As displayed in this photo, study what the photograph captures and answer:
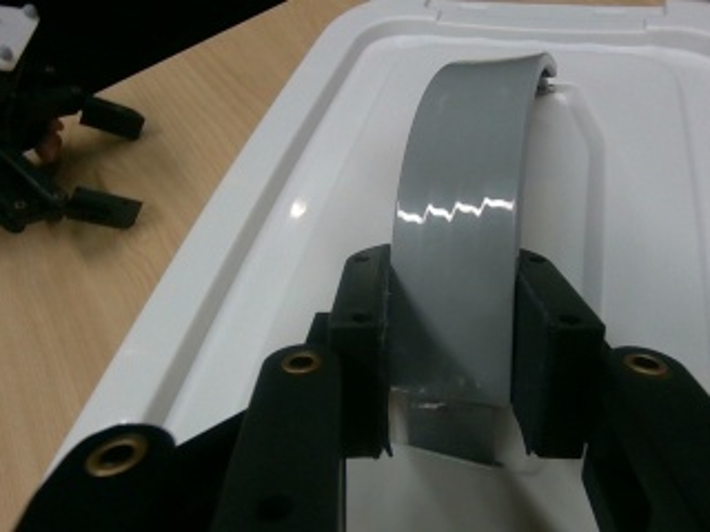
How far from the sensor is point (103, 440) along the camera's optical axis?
0.202ft

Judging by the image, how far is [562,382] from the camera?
74 mm

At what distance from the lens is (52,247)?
0.346m

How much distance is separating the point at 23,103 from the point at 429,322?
13.24 inches

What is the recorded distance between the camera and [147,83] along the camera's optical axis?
44.2 cm

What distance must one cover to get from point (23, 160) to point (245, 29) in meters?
0.248

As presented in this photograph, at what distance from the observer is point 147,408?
0.553 ft

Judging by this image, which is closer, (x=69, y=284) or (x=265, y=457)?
(x=265, y=457)

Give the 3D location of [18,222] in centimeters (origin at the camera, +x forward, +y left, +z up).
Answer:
(29.4, 19.3, 2.5)

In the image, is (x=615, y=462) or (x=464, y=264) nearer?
(x=615, y=462)

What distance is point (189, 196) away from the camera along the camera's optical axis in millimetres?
351

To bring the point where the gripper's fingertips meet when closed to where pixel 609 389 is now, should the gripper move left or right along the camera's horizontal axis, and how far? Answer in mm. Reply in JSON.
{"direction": "right", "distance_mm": 18}

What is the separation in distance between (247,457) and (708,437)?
0.173 ft

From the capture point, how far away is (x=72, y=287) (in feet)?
1.060

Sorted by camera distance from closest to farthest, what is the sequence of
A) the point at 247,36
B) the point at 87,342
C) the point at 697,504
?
1. the point at 697,504
2. the point at 87,342
3. the point at 247,36

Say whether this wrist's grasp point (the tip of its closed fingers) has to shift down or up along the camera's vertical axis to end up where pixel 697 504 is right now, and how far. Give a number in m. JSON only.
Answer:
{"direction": "down", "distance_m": 0.017}

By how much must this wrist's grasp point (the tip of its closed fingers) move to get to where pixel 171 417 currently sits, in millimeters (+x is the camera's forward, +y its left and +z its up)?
(63, 82, -47)

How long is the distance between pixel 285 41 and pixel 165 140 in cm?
14.5

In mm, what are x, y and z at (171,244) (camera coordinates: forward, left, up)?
(328, 119, 14)

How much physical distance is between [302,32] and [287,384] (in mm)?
446

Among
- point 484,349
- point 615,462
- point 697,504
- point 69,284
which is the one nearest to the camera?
point 697,504

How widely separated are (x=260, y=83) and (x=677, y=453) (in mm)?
418

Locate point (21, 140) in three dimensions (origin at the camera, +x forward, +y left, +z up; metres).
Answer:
(0.333, 0.217, 0.082)

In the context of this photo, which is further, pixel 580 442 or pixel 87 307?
pixel 87 307

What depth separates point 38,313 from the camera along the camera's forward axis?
0.315 m

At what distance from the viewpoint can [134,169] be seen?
14.93 inches

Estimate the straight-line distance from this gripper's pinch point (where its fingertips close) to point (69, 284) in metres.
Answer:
0.292
